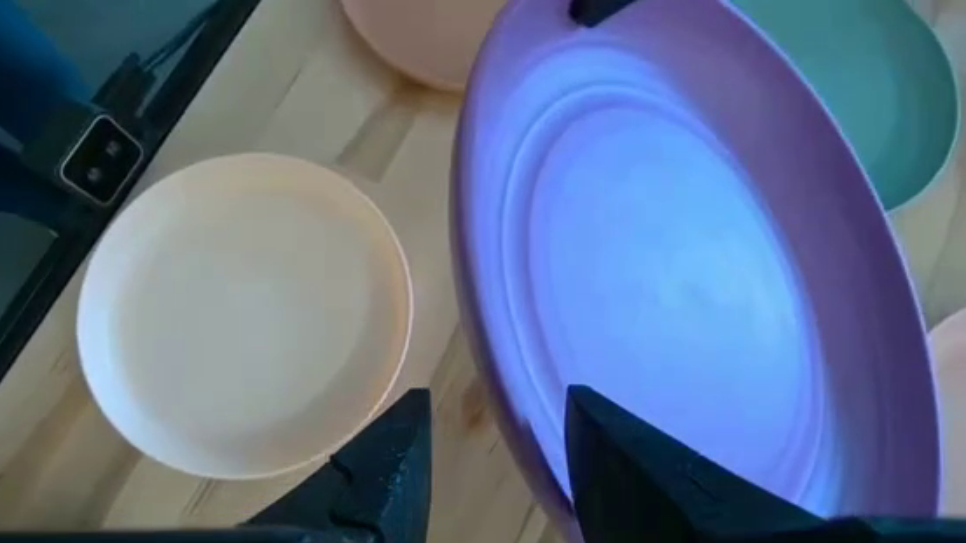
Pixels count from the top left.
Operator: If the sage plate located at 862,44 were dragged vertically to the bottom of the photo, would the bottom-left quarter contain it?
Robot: No
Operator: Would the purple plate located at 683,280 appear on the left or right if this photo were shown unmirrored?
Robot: Right
